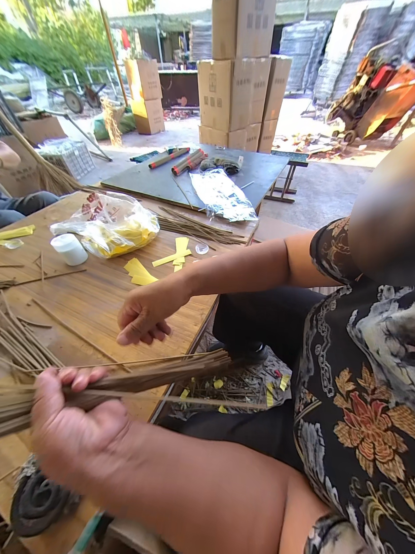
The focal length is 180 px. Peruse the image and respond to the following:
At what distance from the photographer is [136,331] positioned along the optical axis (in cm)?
22.6

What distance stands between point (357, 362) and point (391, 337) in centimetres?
5.2

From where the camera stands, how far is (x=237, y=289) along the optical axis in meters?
0.299

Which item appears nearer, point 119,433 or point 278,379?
point 119,433

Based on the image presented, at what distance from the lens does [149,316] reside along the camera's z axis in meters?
0.228

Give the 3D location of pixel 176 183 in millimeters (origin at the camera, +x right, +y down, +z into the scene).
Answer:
(-134, -403, 764)

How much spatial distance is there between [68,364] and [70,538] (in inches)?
8.15

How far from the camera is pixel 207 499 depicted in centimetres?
16.4

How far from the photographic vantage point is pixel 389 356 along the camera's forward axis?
0.432ft

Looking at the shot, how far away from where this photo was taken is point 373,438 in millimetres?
132

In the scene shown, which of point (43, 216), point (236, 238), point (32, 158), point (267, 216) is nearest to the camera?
point (236, 238)

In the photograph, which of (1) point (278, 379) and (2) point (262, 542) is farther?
(1) point (278, 379)

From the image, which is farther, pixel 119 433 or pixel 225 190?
pixel 225 190

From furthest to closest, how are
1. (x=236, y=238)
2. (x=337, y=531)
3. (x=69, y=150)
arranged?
(x=69, y=150)
(x=236, y=238)
(x=337, y=531)

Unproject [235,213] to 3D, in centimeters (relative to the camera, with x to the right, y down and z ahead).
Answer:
(9.4, -21.5, 60.0)

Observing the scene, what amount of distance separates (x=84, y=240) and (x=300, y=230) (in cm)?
126.3

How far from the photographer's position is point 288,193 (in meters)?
1.576

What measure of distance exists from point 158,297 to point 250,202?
1.777 ft

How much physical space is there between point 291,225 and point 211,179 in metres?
0.791

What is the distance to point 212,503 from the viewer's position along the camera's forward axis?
0.163 meters

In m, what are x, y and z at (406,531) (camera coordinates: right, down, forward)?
(0.112, 0.143, 0.100)

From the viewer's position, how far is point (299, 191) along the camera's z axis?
1.608 meters

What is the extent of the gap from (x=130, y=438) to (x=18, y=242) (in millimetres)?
691
